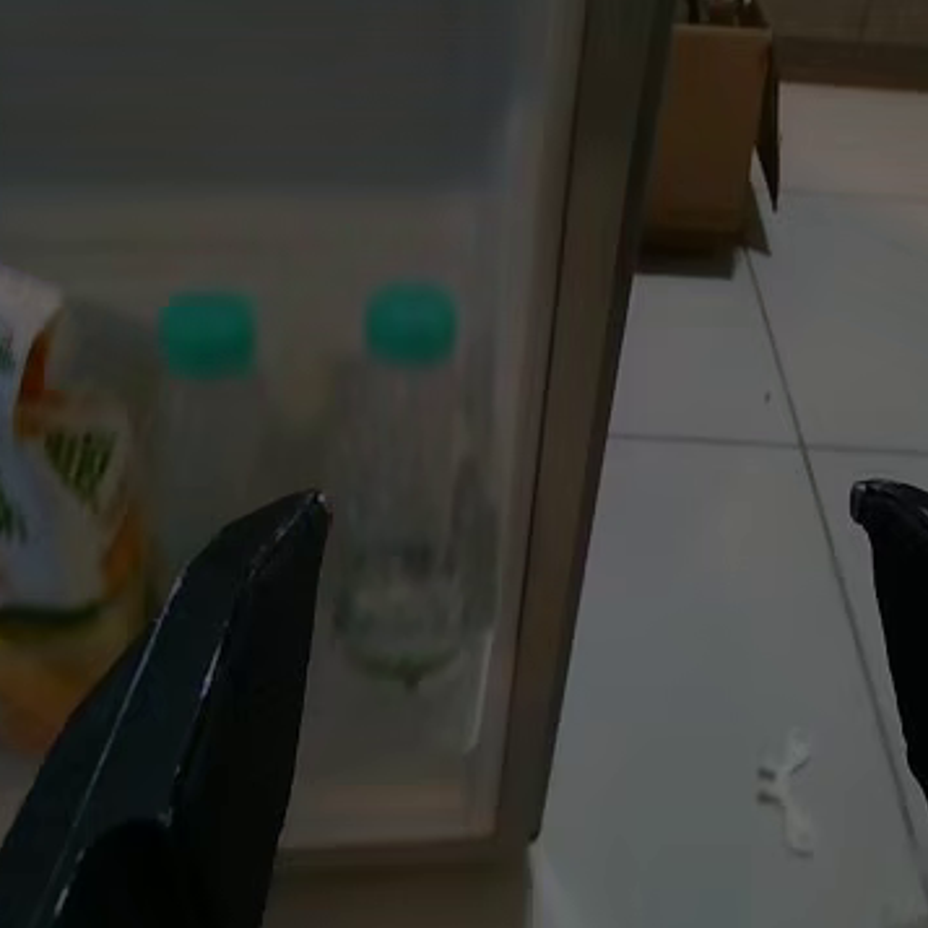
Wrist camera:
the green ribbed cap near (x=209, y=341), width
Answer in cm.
2.8 centimetres wide.
